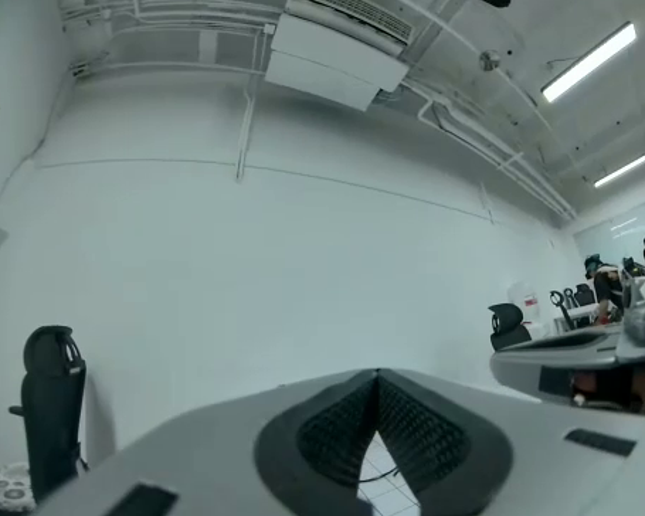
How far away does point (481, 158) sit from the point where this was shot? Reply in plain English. It's 249 cm away.
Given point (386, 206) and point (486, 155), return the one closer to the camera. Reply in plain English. Point (386, 206) is nearer the lens.
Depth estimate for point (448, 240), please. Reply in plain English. Roughly 159 cm.
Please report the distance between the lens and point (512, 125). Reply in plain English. Approximately 213 cm.
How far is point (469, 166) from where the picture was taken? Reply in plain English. 222 cm, roughly.
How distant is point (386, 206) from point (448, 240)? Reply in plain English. Around 65 cm, point to point.
